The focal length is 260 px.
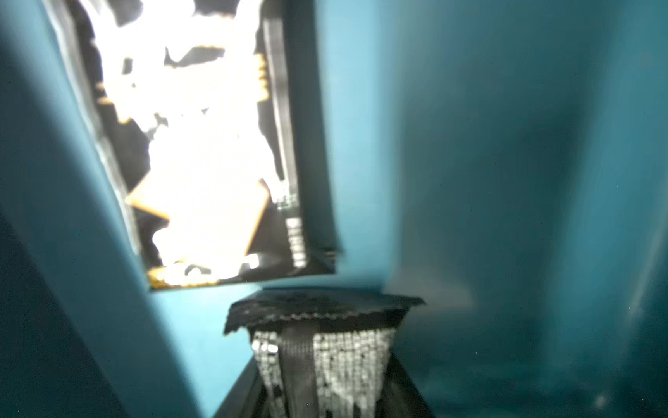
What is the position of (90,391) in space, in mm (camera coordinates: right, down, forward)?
(-88, 61, 89)

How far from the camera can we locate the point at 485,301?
0.09 m

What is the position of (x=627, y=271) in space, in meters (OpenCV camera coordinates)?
(0.096, 0.019, 0.089)

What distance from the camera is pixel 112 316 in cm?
8.3

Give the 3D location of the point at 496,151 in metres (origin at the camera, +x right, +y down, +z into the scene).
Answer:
(0.044, -0.014, 0.073)

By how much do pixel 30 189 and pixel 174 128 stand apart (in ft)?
0.16

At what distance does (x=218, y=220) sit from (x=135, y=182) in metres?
0.02

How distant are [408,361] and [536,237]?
5.8 cm

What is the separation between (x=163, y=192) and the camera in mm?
62

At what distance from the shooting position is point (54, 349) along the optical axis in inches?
3.14

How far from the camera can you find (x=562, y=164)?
0.247 ft

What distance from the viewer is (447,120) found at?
0.226 feet

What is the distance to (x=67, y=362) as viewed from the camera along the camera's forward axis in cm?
8.3

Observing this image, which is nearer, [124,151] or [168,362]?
[124,151]

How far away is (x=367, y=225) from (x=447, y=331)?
0.05 meters

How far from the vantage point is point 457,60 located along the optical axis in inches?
2.54

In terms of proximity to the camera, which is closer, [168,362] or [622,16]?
[622,16]

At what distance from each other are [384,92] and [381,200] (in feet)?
0.09

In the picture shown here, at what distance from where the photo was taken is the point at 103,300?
0.264 ft

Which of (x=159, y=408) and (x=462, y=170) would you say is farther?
(x=159, y=408)

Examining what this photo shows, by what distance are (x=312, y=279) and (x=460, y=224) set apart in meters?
0.05
